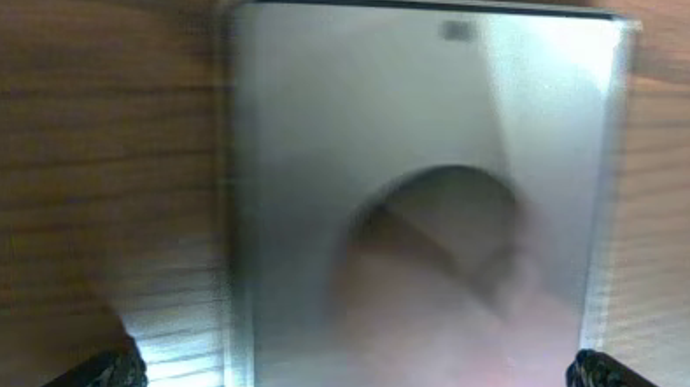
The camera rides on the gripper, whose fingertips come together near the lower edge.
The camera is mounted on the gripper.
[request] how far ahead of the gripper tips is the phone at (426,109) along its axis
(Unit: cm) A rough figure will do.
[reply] 3 cm.
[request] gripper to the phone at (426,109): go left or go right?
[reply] Right.
